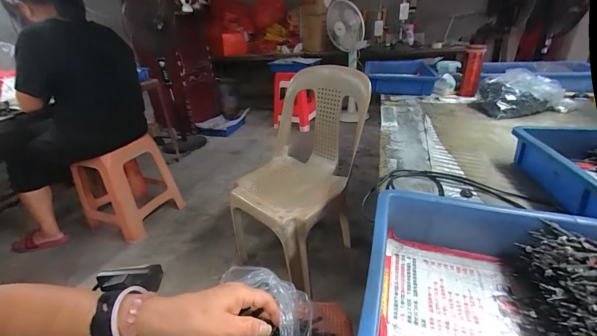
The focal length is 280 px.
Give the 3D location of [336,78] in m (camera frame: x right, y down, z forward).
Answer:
(0.141, -0.330, 1.028)

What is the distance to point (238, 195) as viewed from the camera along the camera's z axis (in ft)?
3.31

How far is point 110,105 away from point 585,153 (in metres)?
1.75

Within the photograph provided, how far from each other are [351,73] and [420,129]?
13.67 inches

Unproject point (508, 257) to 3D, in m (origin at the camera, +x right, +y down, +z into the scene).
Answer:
(0.267, 0.114, 0.355)

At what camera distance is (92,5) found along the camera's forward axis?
1.90 meters

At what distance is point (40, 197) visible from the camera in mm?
1343

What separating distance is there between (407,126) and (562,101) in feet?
1.77

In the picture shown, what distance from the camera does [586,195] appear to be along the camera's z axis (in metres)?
0.40

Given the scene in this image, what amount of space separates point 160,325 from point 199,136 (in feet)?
8.33

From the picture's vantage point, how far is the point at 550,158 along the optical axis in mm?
513

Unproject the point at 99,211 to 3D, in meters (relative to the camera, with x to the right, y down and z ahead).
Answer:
(-1.019, 0.221, 1.432)

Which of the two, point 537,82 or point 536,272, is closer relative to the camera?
point 536,272

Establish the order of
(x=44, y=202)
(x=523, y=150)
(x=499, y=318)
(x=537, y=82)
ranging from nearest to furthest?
(x=499, y=318) < (x=523, y=150) < (x=537, y=82) < (x=44, y=202)

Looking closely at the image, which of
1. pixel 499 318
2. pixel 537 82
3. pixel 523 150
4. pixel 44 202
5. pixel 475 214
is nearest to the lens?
pixel 499 318

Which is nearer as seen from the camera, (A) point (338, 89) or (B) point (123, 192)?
(A) point (338, 89)

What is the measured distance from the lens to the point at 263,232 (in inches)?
53.81

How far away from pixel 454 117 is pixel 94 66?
1543 mm

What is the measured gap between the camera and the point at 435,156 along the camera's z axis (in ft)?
2.13

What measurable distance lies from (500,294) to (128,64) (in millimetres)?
1627

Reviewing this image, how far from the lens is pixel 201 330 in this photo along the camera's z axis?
299 millimetres

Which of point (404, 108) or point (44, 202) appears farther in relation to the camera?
point (44, 202)

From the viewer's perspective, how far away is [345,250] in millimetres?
1267
